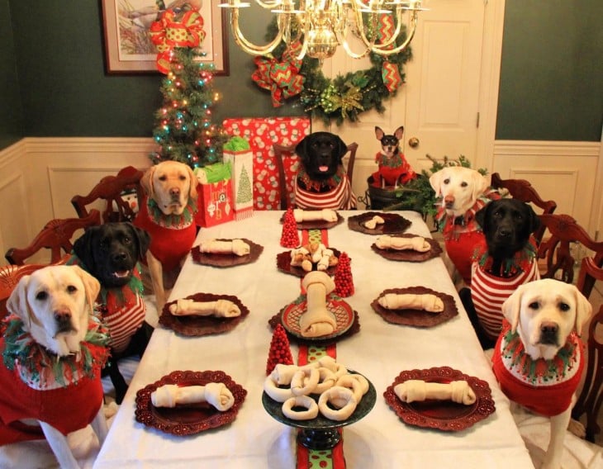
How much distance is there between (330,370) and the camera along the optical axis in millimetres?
1712

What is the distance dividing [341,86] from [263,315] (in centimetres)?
241

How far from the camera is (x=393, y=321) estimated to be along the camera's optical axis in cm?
230

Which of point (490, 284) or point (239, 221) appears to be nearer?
point (490, 284)

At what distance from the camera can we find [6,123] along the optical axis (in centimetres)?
426

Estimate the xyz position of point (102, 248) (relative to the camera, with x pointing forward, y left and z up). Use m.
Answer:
(2.44, 0.72, -0.05)

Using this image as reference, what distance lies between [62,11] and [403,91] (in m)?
2.29

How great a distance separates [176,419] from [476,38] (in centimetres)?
347

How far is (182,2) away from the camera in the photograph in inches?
169

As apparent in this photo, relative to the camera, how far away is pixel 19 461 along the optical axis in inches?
83.4

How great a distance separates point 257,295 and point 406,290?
56cm

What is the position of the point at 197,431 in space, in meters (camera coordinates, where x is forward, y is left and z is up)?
(1.75, 0.27, -0.51)

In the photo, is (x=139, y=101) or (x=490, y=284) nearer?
(x=490, y=284)

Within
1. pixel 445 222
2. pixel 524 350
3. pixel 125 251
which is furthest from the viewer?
pixel 445 222

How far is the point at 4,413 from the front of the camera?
80.1 inches

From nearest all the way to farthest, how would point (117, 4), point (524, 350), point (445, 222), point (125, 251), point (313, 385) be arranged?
point (313, 385)
point (524, 350)
point (125, 251)
point (445, 222)
point (117, 4)

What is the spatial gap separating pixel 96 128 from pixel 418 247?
2.67 metres

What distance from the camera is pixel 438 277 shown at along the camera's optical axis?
8.79ft

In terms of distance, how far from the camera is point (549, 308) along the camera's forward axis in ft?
6.23

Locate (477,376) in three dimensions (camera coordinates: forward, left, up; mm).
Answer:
(2004, -523, -422)

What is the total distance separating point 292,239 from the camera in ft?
9.87

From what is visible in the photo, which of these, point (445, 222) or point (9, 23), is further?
point (9, 23)

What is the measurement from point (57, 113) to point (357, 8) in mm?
3025
